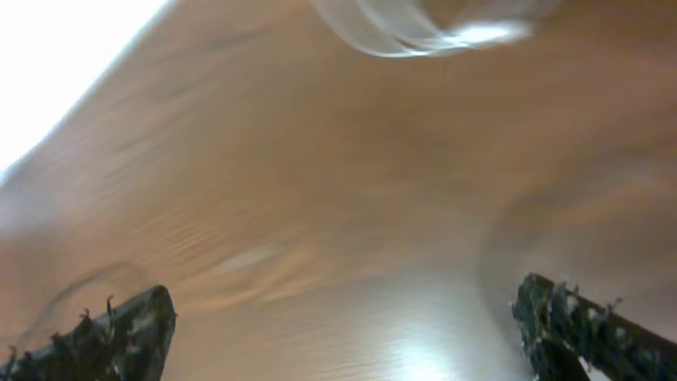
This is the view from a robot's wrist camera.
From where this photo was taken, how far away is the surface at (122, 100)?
0.442 m.

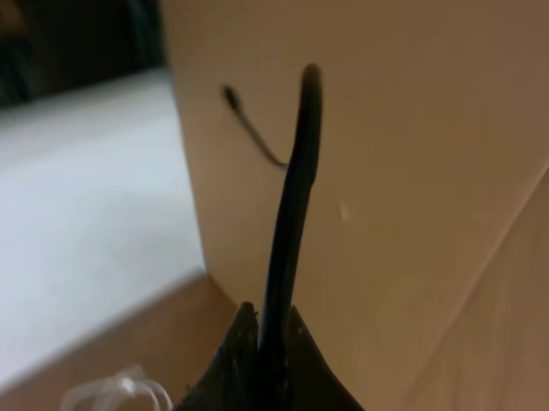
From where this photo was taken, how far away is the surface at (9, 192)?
0.410 m.

